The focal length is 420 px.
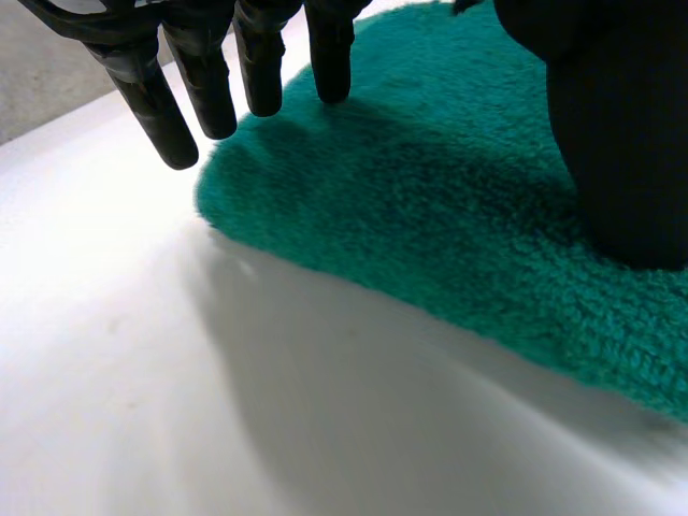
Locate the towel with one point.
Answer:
[430, 205]

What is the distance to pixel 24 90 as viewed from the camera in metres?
0.533

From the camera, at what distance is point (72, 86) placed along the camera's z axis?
0.556 m

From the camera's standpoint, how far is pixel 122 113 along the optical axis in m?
0.458

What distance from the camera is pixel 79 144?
411mm

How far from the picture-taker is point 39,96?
1.780 ft

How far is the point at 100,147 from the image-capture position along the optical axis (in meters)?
0.378

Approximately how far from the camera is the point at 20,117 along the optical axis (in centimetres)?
54.2

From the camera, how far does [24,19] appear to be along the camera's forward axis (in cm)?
50.4
